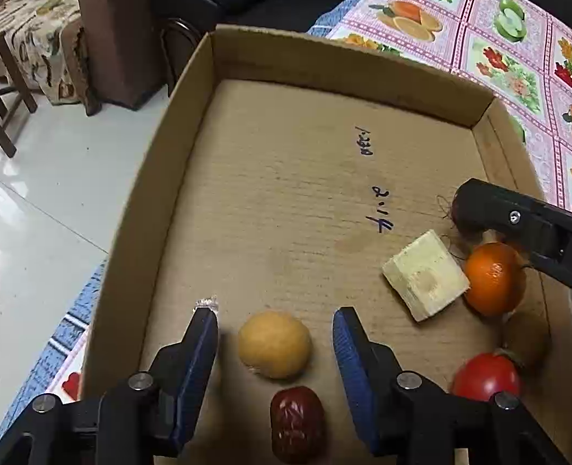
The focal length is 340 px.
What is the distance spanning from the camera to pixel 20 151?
1.137 metres

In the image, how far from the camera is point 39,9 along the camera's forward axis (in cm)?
106.6

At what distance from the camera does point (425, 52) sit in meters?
0.265

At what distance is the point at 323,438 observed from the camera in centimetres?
11.1

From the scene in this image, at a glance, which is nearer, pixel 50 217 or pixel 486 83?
pixel 486 83

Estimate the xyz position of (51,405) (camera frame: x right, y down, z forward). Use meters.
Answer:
(-0.058, 0.044, 0.061)

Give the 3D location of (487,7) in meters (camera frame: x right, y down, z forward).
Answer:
(0.260, -0.284, 0.303)

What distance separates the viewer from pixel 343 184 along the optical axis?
0.586ft

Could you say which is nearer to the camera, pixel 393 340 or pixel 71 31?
pixel 393 340

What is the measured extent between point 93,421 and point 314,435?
0.077 meters

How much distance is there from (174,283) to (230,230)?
1.43 inches

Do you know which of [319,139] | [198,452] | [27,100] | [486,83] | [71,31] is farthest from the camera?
[27,100]

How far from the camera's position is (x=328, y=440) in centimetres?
11.9

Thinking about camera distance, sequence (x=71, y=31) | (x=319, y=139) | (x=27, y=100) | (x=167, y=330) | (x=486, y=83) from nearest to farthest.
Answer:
(x=167, y=330), (x=319, y=139), (x=486, y=83), (x=71, y=31), (x=27, y=100)

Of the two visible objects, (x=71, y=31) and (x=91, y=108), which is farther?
(x=91, y=108)

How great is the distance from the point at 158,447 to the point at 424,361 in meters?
0.120

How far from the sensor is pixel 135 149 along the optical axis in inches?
45.81

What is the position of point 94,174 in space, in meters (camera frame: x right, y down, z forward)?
(-0.709, -0.216, 1.102)

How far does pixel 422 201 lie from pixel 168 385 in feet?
0.524

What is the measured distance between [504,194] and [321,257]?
0.089m

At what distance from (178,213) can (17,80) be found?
1683 mm

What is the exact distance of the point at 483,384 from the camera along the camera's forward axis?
0.365 feet

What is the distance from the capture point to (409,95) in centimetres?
21.0
